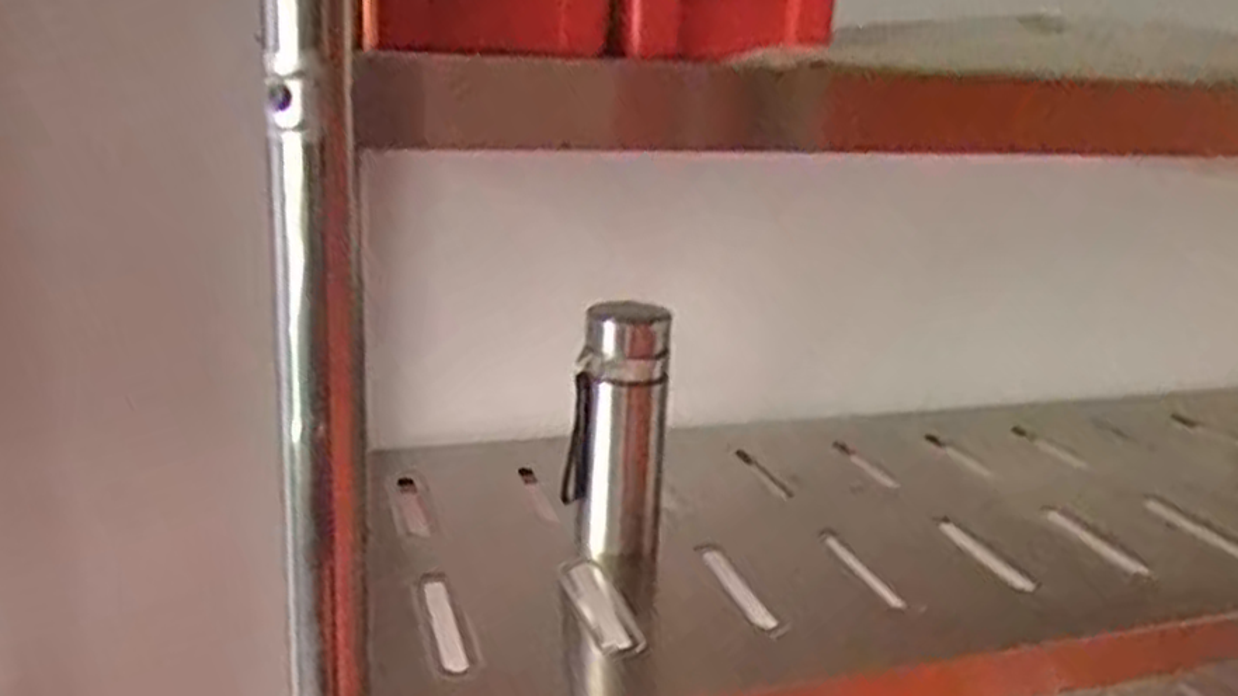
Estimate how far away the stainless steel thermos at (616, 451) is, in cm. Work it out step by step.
Edges: (651, 302), (632, 604)
Physical span across the view: about 23.4 cm
Span in pixels = sqrt((651 - 632)^2 + (604 - 302)^2) = 303 px
Focal length: about 1030 px
Distance = focal length * physical span / span in pixels = 1030 * 23.4 / 303 = 79.5 cm
